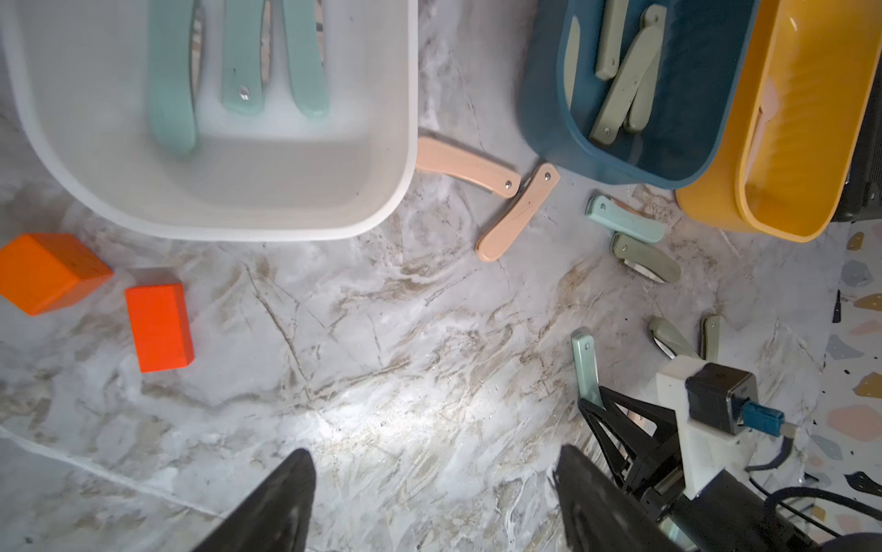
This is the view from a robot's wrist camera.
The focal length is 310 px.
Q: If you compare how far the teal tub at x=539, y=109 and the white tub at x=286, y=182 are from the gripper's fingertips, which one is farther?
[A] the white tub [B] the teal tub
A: [B] the teal tub
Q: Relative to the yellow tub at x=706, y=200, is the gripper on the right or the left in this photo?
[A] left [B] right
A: [A] left
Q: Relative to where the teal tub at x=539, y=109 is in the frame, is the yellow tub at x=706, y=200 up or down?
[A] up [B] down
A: [B] down
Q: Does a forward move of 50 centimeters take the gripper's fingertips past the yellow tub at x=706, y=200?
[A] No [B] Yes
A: [B] Yes
